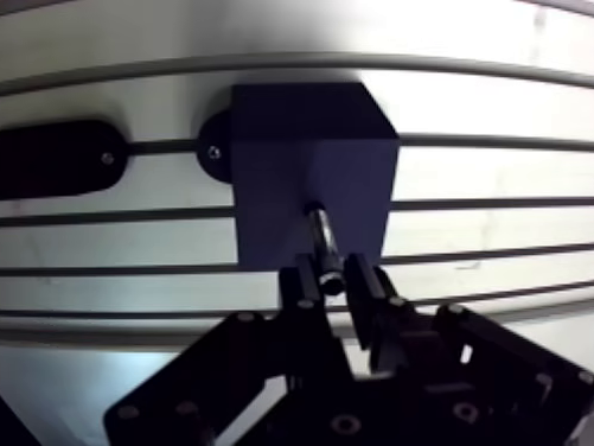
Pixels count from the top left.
From the camera's viewpoint, is the spot at (301, 132) closer in than the spot at (170, 107)? True or false? True.
Depth reading at the flat black oval holder at (50, 158) (millimetres)? Number only. 240
For the log: distance between the spot at (378, 167) and the spot at (52, 403) (millimetres)? Number only. 422
Depth estimate for the dark blue block at (310, 178), please. Give it in millimetres. Number only. 202
The spot at (52, 403) and the spot at (378, 167): which is further from the camera? spot at (52, 403)
What's the distance from my viewpoint to the spot at (270, 173) (millimetres)? Number only. 199
The spot at (430, 336) is how far from the camera (millimetres)? Number only. 114
Could you estimate how far the spot at (420, 97) is from the camera (millimetres)? Number only. 257
